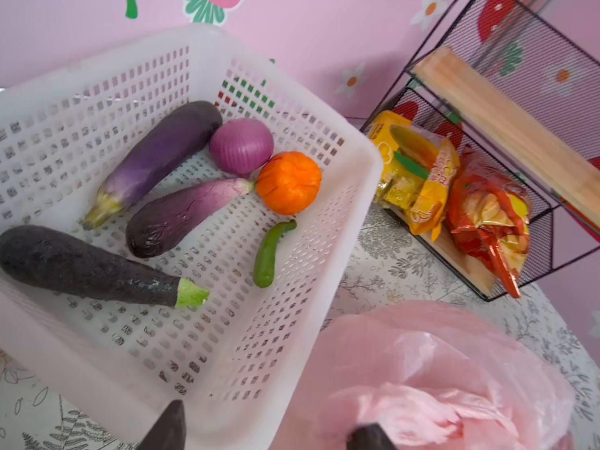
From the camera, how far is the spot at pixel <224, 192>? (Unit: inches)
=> Close to 13.3 in.
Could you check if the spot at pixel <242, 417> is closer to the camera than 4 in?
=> nope
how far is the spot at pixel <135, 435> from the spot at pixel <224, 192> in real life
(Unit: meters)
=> My estimate is 0.230 m.
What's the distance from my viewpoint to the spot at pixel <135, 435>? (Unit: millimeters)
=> The spot at pixel <135, 435> sits about 145 mm away.
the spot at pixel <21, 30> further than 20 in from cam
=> nope
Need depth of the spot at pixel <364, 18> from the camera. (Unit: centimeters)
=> The spot at pixel <364, 18> sits about 49.6 cm away.
